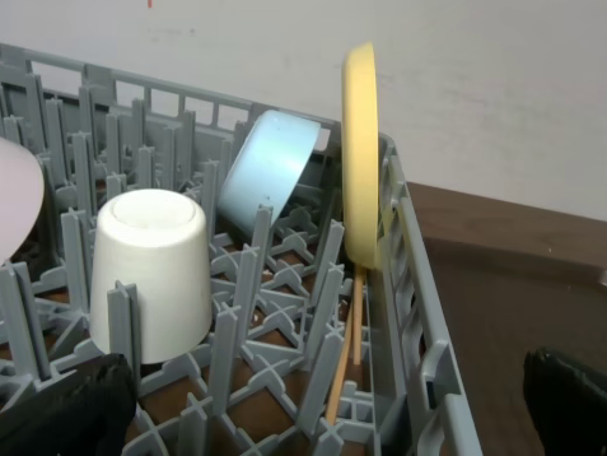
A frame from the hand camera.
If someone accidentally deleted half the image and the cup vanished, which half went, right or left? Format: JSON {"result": "left"}
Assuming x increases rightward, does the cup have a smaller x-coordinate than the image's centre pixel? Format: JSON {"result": "yes"}
